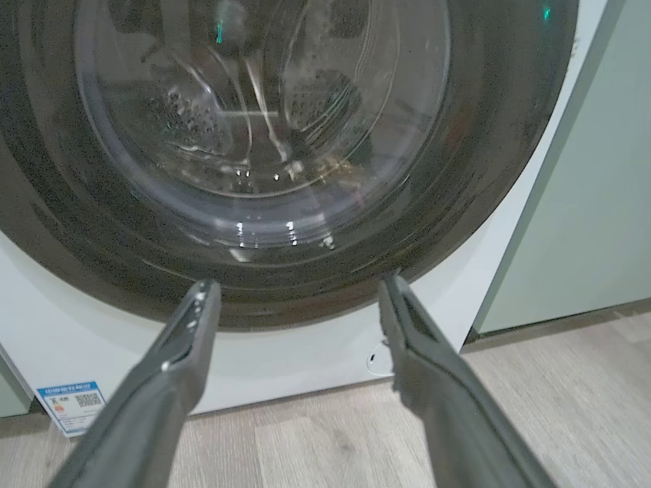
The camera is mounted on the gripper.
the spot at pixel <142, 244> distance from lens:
36 cm.
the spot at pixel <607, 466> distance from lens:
59 cm.
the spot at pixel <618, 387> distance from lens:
71 cm.
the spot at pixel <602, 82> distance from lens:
43 cm.
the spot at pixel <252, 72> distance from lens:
33 cm.
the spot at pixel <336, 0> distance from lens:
31 cm.
